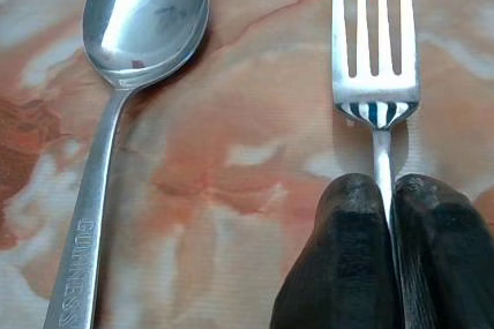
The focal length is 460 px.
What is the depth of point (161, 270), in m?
0.107
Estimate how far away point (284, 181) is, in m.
0.113
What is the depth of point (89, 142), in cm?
12.9
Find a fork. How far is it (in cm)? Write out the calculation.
Location: (379, 99)
Endpoints: (334, 97), (418, 94)
Size in pixels = √((418 − 334)² + (97 − 94)²) = 84 px
Physical size ≈ 2.1 cm
Distance = focal length × physical size ÷ size in pixels = 460 × 2.1 ÷ 84 = 11.5 cm
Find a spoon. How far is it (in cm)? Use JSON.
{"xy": [146, 15], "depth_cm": 13.7}
